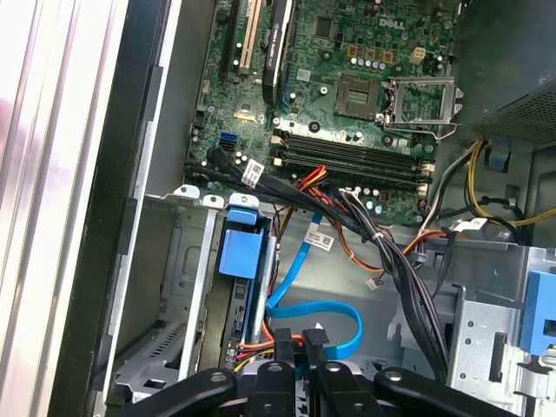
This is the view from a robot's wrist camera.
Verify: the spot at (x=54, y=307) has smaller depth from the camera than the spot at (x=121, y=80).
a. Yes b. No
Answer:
b
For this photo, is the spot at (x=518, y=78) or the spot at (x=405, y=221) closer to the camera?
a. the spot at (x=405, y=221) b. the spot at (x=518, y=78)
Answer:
b
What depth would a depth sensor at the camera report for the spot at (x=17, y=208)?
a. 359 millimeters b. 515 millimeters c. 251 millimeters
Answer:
a
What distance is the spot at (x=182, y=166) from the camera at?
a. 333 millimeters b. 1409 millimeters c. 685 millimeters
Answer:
a
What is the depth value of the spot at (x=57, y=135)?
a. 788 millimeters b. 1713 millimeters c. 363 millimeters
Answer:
c
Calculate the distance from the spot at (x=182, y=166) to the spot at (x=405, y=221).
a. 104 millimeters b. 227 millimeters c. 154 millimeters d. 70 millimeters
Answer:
b
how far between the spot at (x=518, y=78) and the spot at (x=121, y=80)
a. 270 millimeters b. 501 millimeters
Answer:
a
